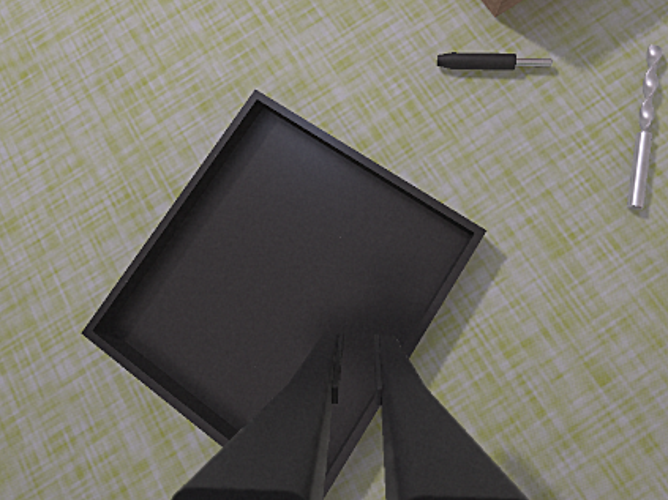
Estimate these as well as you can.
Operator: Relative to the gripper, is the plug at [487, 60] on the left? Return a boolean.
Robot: False
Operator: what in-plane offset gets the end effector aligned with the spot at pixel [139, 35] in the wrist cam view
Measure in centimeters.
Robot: left 12.3, then up 12.3
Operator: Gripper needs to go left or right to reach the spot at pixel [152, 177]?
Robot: left
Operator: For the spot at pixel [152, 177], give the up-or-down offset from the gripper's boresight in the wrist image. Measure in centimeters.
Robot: up 4.6
